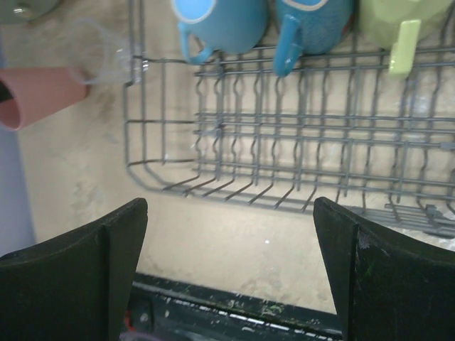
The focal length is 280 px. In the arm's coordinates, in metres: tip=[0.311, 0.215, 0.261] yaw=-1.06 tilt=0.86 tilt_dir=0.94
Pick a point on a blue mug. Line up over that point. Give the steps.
Blue mug: at (229, 26)
Spot straight below the gripper: (313, 164)
Error right in the image ≈ -0.076 m
Error up in the image ≈ 0.155 m
Image right, in the arm's axes = (cos(yaw), sin(yaw)) = (cos(-1.06), sin(-1.06)) = (0.489, -0.872)
Image up, in the arm's axes = (-sin(yaw), cos(yaw)) = (0.872, 0.489)
Move = error right × image right + error up × image up = -0.076 × (0.489, -0.872) + 0.155 × (0.872, 0.489) = (0.098, 0.142) m
Goal = tip + move = (0.311, 0.215) + (0.098, 0.142) = (0.409, 0.357) m
Distance to move = √(0.098² + 0.142²) = 0.173 m
Lined up to begin with (within 0.02 m)? 0.173 ≥ 0.02, so no
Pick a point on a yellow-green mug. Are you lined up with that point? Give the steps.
Yellow-green mug: at (394, 25)
Spot straight below the gripper: (313, 164)
Error right in the image ≈ 0.081 m
Error up in the image ≈ 0.131 m
Image right, in the arm's axes = (cos(yaw), sin(yaw)) = (cos(-1.06), sin(-1.06)) = (0.489, -0.872)
Image up, in the arm's axes = (-sin(yaw), cos(yaw)) = (0.872, 0.489)
Move = error right × image right + error up × image up = 0.081 × (0.489, -0.872) + 0.131 × (0.872, 0.489) = (0.154, -0.007) m
Goal = tip + move = (0.311, 0.215) + (0.154, -0.007) = (0.465, 0.208) m
Distance to move = √(0.154² + (-0.007)²) = 0.154 m
Lined up (within 0.02 m)? 0.154 ≥ 0.02, so no
